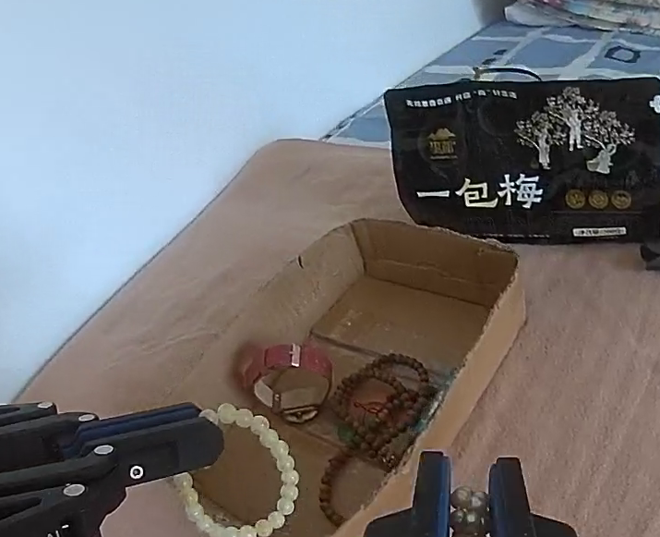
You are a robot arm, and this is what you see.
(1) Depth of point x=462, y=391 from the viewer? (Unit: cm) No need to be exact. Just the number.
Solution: 33
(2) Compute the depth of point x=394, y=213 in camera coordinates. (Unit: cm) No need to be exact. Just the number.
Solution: 59
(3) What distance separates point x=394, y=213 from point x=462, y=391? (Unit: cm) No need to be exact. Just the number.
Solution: 29
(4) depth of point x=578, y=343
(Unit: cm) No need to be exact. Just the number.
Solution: 38
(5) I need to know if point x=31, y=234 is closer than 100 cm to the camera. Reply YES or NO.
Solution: YES.
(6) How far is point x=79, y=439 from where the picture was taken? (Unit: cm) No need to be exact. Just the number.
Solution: 19
